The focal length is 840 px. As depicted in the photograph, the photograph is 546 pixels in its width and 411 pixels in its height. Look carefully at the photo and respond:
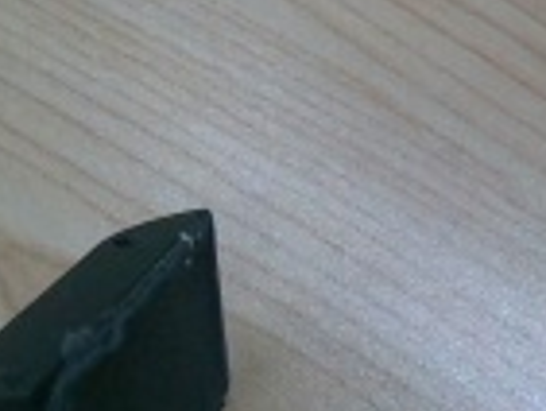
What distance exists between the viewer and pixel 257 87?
0.13 m

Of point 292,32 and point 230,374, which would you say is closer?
point 230,374

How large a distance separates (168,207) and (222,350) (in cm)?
3.0

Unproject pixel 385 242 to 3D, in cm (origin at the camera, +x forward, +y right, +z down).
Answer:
(11.2, 1.5, 0.5)

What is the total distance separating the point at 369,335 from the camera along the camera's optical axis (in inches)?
4.18

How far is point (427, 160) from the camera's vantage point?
0.382ft

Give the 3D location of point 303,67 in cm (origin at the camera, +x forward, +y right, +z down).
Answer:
(12.9, 0.5, -2.1)

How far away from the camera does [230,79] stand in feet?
0.43

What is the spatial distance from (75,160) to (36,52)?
0.88 inches

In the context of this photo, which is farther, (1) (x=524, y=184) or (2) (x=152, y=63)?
(2) (x=152, y=63)

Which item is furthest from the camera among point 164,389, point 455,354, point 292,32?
point 292,32

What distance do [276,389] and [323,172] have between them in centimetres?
3.1

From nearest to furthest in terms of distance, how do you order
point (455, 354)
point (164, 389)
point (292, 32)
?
point (164, 389)
point (455, 354)
point (292, 32)

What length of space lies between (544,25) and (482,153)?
2.5cm

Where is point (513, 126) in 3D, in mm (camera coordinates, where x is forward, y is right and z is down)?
(116, 34, -11)

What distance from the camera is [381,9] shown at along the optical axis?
13.1 centimetres

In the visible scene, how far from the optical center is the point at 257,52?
132 millimetres

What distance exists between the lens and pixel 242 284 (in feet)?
0.37

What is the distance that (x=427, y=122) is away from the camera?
0.12 m

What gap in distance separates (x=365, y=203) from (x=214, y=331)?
0.03 meters

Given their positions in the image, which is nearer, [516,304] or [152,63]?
[516,304]

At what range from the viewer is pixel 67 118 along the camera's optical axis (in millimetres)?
133
